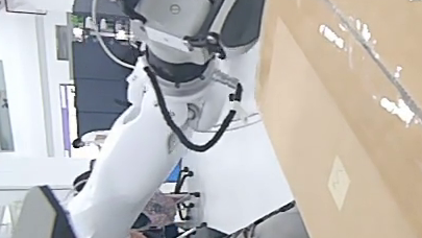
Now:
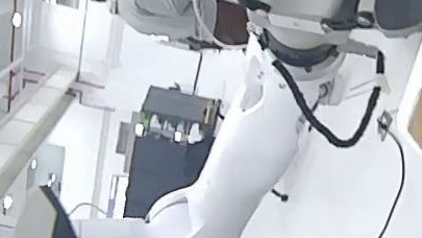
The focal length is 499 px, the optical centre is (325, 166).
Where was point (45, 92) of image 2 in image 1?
out of view
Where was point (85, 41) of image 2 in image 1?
out of view
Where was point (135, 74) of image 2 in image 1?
out of view
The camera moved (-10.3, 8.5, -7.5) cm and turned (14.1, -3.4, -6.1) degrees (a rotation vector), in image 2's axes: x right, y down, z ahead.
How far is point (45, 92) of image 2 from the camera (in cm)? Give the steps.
Same point in image 1: out of view, so can't triangulate
Depth by eye ≈ 607.2 cm
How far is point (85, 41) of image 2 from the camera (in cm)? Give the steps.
Same point in image 1: out of view, so can't triangulate
Depth by eye ≈ 619.1 cm
